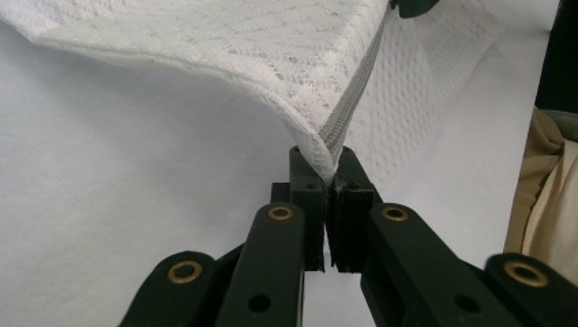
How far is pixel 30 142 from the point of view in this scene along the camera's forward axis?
0.344ft

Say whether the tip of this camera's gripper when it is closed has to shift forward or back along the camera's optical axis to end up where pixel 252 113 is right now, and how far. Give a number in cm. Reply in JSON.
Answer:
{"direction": "forward", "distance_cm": 2.8}

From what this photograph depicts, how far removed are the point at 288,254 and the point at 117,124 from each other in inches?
3.74

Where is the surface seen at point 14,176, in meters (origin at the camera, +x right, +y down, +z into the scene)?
(-0.094, 0.004, 0.100)

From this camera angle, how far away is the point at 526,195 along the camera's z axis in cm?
23.1

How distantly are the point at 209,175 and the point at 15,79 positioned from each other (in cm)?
7.8

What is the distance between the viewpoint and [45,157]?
0.345 ft

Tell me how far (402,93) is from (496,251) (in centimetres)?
11.4

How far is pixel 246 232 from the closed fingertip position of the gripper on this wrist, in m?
0.04

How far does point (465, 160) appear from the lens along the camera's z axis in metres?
0.20

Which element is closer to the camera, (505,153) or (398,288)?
(398,288)

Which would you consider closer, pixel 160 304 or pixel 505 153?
pixel 160 304

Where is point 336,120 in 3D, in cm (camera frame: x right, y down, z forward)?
(1.5, -1.3, 9.2)

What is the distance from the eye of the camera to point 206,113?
13.1cm

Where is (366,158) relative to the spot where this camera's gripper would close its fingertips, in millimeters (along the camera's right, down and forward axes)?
(31, -5, 47)

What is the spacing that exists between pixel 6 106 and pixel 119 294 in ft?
0.26

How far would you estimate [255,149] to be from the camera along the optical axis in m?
0.14

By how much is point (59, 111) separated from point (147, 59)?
5.0 centimetres

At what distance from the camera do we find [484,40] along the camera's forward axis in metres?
0.25

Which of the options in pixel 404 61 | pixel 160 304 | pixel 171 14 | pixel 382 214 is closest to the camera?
pixel 160 304

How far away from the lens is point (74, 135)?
0.363ft

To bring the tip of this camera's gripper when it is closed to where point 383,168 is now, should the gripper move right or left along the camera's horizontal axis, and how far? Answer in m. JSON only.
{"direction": "right", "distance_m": 0.042}

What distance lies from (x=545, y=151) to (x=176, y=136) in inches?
11.61

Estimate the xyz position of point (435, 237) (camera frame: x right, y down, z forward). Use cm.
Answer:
(3.2, 1.6, 6.5)

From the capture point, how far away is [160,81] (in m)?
0.13

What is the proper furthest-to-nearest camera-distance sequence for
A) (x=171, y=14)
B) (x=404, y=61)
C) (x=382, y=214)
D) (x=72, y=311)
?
(x=404, y=61) → (x=171, y=14) → (x=72, y=311) → (x=382, y=214)

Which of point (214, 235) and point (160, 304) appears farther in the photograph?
point (214, 235)
